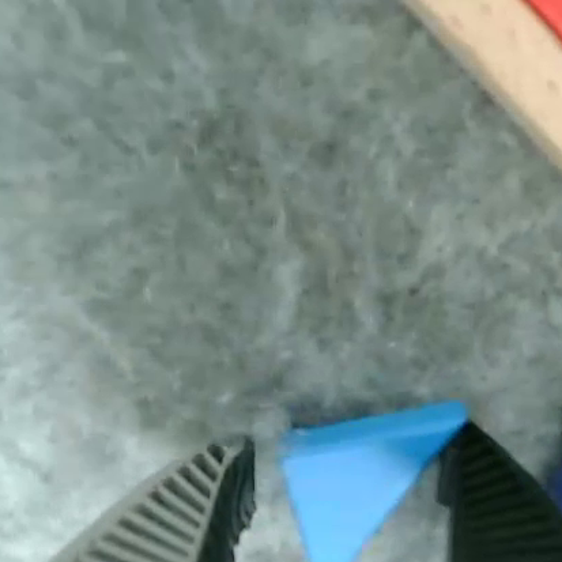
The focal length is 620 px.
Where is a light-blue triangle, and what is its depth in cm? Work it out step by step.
Pixel: (353, 490)
Endpoints: (304, 427), (398, 503)
Span in pixels = √((398 - 304)² + (503 - 427)²) = 121 px
Real span ≈ 2.3 cm
Depth = focal length × real span / span in pixels = 620 × 2.3 / 121 = 11.8 cm
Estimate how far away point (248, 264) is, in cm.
10.5
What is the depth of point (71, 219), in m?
0.102
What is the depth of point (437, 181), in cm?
10.0
